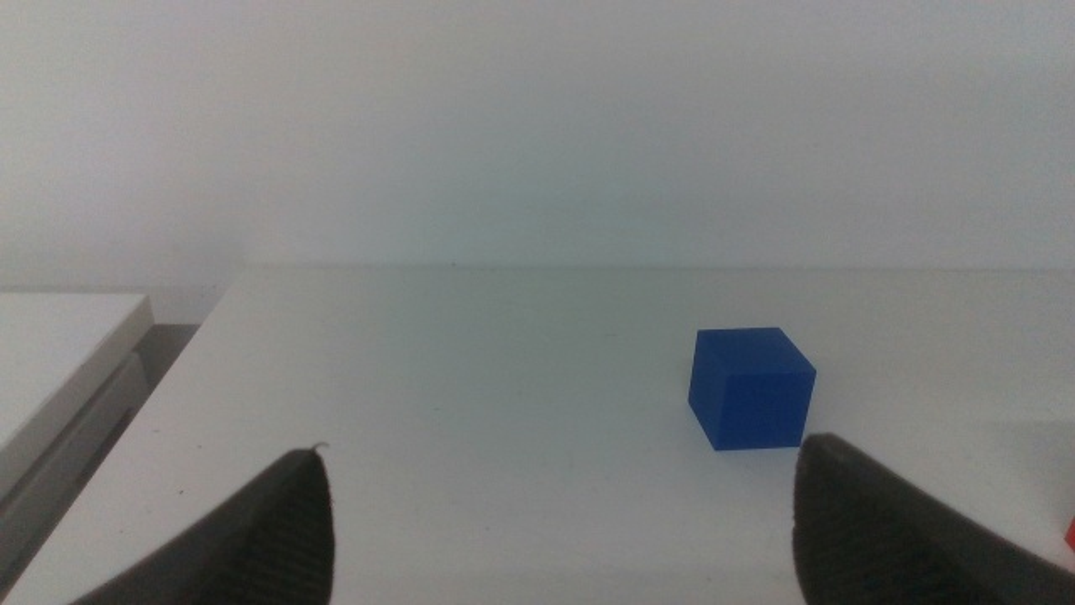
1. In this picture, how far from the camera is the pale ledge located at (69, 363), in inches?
19.6in.
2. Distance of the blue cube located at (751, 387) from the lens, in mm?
412mm.
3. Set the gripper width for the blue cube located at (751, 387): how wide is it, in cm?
7.0cm.
